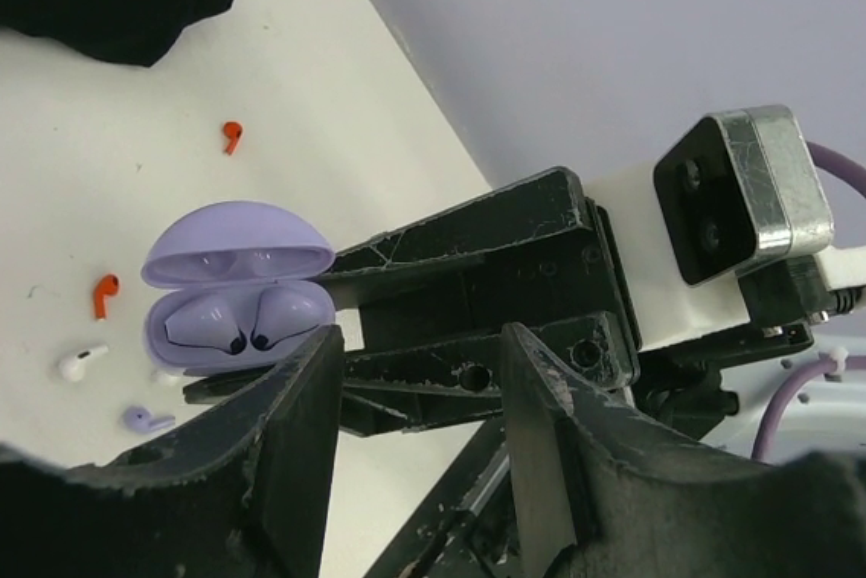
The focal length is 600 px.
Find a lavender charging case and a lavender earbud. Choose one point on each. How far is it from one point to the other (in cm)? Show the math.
Lavender charging case: pixel (230, 250), depth ≈ 14.4 cm
Lavender earbud: pixel (203, 322), depth ≈ 14.5 cm
Offset in the image plane ≈ 1.9 cm
Depth offset = 14.5 - 14.4 = 0.1 cm
Total distance = √(offset in the image plane² + depth offset²) = √(1.9² + 0.1²) = 1.9 cm
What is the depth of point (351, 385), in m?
0.171
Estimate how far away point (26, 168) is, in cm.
40.7
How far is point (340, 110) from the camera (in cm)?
63.3
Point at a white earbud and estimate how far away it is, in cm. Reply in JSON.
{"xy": [72, 368], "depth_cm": 37.3}
